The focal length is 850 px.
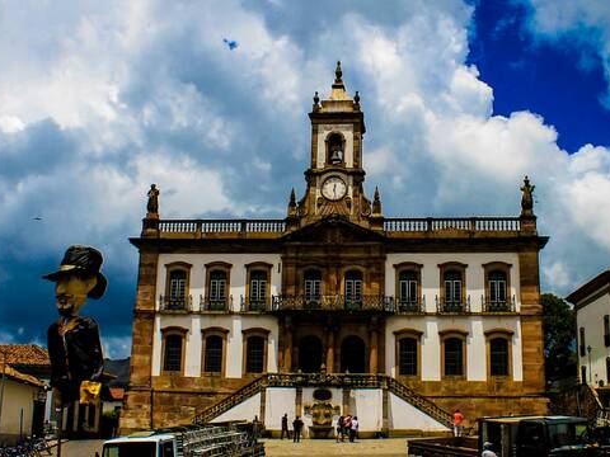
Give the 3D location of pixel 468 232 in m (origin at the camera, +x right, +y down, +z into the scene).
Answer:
(7.59, 0.21, 39.42)

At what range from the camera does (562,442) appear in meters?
18.1

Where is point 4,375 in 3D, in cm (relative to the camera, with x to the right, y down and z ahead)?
(-1172, 573, 3390)

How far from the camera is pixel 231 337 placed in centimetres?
3963

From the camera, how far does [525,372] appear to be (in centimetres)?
3794

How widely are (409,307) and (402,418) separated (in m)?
6.01

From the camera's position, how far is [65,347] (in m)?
12.2

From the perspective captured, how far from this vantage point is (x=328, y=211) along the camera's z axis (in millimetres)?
40647

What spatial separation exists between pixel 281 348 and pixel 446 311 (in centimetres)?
774

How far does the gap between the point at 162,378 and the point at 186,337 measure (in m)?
2.19

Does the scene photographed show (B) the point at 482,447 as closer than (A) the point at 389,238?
Yes

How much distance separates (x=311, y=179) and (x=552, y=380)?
93.5 feet

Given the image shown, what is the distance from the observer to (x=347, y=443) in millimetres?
31789

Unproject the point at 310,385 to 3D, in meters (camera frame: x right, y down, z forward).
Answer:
(0.24, 6.47, 35.24)

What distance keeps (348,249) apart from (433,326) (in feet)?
17.4

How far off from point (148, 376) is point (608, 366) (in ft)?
71.7

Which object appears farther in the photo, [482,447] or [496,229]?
[496,229]

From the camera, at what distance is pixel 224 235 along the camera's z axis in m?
40.7

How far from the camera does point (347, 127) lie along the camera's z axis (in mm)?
41886

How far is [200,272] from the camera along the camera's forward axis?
40.6 metres
